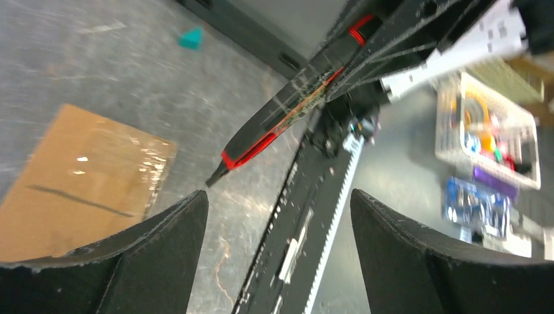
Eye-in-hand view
How deep is the box near column 83, row 192 relative to the fingertips, in the gripper's pointing direction?
[1] 6.4 cm [2] 11.7 cm [3] 3.5 cm [4] 21.4 cm
Answer: 1
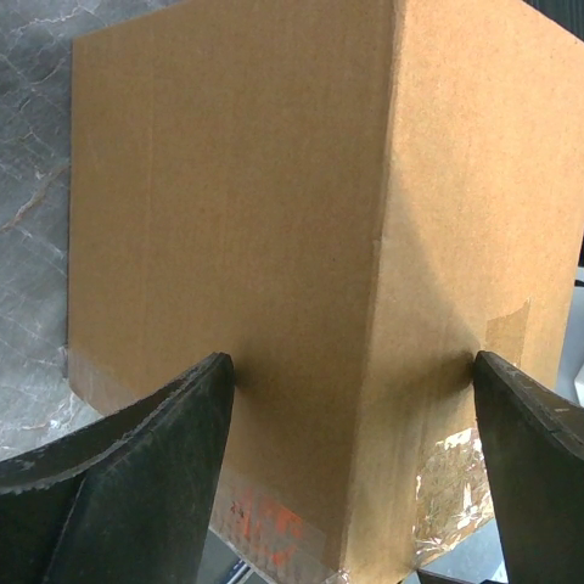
How deep is the box near column 336, row 149 relative to the fingertips, in the gripper's pointing direction?
Answer: 1.8 cm.
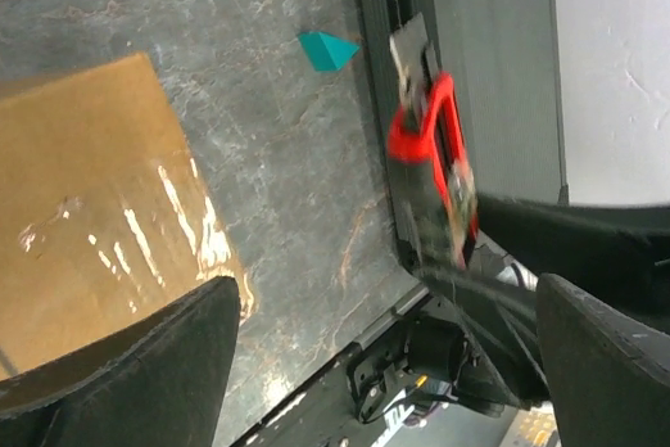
How deep is the box near column 28, row 224 relative to the fingertips, in the gripper's pointing direction?
Answer: 2.3 cm.
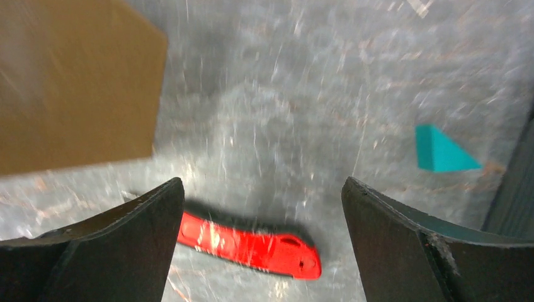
How deep is the teal block relative to the fingertips, in the gripper's pointing direction?
[1] 1.5 cm [2] 3.9 cm [3] 6.1 cm [4] 2.4 cm
Answer: 2
